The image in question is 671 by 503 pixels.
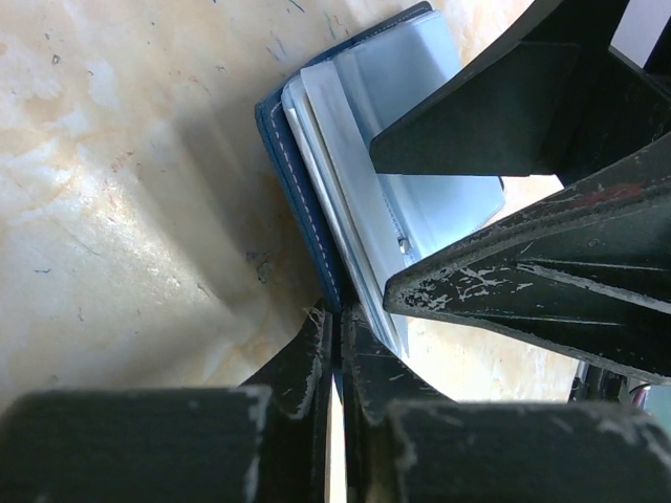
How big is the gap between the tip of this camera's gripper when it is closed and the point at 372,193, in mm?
43

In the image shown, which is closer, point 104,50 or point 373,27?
point 104,50

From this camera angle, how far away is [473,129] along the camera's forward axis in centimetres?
16.9

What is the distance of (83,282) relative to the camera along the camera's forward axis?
117mm

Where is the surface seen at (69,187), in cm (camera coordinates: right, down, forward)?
(-6.8, -1.7, 11.6)

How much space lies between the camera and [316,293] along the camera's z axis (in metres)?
0.17

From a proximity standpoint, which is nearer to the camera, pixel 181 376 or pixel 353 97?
pixel 181 376

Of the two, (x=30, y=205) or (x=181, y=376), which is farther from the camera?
(x=181, y=376)

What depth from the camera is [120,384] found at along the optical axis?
12.2 cm

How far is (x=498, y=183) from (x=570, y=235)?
0.13 metres

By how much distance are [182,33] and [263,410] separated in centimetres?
13.9

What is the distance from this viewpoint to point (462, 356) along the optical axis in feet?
0.78

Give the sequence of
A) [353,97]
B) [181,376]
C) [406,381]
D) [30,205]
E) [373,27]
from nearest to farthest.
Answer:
1. [406,381]
2. [30,205]
3. [181,376]
4. [353,97]
5. [373,27]

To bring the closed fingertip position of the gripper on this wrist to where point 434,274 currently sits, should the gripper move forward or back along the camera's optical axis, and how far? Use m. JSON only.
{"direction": "back", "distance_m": 0.037}

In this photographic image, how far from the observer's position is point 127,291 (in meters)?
0.12

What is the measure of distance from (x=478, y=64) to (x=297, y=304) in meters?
0.11

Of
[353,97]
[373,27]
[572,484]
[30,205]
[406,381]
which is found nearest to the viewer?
[572,484]

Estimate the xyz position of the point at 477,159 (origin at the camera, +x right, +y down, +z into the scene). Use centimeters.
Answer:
(5.6, -3.6, 17.8)

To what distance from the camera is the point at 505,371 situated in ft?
0.89

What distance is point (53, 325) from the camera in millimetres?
112

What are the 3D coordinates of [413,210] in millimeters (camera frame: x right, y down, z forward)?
(34, -18, 195)

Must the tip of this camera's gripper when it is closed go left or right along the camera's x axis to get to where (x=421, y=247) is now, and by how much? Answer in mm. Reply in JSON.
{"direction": "right", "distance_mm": 37}

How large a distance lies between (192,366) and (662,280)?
0.421ft

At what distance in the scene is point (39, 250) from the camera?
0.11 meters

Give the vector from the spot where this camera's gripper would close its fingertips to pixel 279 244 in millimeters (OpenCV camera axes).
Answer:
(-21, -22, 11)

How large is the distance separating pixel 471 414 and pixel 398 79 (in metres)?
0.17

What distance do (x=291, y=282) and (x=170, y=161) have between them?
58 millimetres
